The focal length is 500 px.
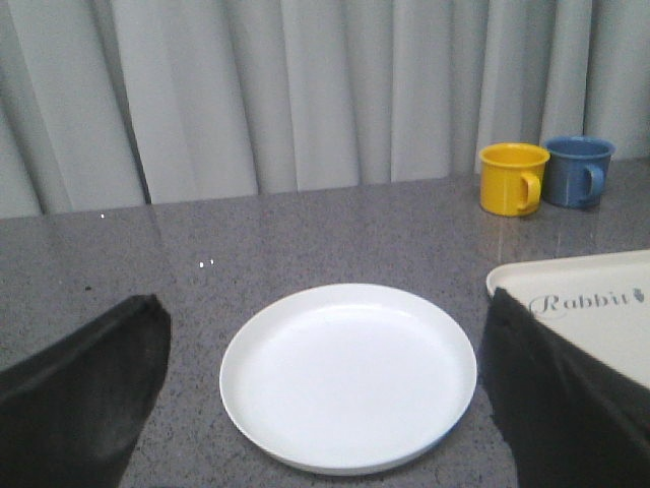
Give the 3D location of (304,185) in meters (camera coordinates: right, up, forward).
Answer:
(-0.031, 0.052, 0.714)

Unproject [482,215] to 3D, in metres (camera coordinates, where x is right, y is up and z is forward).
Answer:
(0.190, 0.008, 0.602)

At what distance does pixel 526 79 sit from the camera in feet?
2.213

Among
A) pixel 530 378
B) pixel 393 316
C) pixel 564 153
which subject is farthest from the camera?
pixel 564 153

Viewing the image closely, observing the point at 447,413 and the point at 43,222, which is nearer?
the point at 447,413

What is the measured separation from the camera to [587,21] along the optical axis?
644mm

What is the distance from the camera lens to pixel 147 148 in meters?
0.666

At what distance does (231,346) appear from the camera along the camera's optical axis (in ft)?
1.295

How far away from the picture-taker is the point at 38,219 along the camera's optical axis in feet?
2.282

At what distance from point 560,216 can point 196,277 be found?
0.419 meters

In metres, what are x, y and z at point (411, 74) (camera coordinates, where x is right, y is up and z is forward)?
(0.112, 0.191, 0.651)

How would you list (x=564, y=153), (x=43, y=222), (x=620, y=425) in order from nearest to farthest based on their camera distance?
(x=620, y=425) → (x=564, y=153) → (x=43, y=222)

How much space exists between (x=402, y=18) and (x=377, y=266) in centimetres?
31.7

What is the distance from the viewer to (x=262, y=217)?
25.34 inches

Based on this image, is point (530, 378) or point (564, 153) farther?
point (564, 153)

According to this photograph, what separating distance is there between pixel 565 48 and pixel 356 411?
55.0 cm

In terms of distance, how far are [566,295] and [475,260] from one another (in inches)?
3.69

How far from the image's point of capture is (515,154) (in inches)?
24.09

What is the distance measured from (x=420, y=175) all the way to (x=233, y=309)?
369mm

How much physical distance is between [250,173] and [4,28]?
0.341m

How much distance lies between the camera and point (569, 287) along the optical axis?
453 millimetres

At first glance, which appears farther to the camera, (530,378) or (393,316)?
(393,316)

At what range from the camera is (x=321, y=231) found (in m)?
0.597
